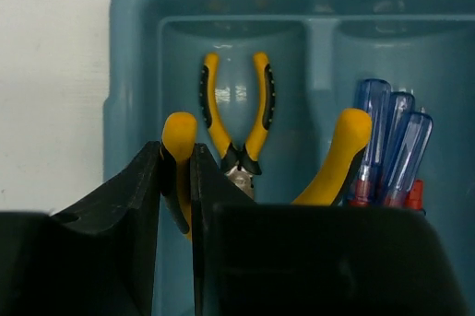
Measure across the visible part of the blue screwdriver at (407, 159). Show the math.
True size ≈ 2.4 cm
Edges: (388, 153), (420, 164)
Size in the image = √((420 − 388)² + (164 − 153)²) = 34 px
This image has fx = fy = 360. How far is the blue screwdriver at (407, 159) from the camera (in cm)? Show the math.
Depth = focal length × true size ÷ size in the image = 360 × 2.4 ÷ 34 = 25.4 cm
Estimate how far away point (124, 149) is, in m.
0.215
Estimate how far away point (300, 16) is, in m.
0.243
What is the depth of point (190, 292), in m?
0.288
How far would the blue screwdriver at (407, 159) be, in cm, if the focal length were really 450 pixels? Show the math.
Depth = focal length × true size ÷ size in the image = 450 × 2.4 ÷ 34 = 31.8 cm
